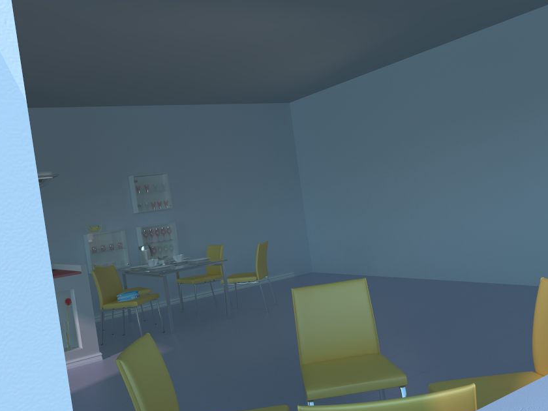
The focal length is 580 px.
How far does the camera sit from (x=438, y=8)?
4801 millimetres

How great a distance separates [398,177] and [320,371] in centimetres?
461

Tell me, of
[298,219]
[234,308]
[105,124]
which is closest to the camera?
[234,308]

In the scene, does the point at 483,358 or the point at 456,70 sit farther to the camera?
the point at 456,70

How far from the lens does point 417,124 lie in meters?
6.39

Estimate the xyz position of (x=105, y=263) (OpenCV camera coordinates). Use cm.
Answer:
(-194, 66, 667)

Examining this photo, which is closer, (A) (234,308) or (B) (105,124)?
(A) (234,308)

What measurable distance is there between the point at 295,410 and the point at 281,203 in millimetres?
5377

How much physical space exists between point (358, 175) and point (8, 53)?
7.04 m

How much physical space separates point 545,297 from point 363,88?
544 cm

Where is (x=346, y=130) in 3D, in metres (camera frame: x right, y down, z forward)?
(0.92, -0.96, 7.42)

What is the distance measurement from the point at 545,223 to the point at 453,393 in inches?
180

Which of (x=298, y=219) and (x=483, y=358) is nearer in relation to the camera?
(x=483, y=358)

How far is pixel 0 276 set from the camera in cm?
38

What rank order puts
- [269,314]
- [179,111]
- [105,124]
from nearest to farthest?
[269,314], [105,124], [179,111]

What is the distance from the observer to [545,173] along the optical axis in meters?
5.10

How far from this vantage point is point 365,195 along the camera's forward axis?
7240 millimetres

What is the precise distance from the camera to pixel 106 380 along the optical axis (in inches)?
162

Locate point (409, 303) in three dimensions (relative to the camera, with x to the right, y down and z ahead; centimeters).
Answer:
(125, 91, 530)

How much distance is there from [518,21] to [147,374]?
4.96 meters

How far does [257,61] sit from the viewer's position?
578 centimetres

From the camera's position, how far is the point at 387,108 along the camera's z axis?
6.77m

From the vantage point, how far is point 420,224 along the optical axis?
6.48 meters
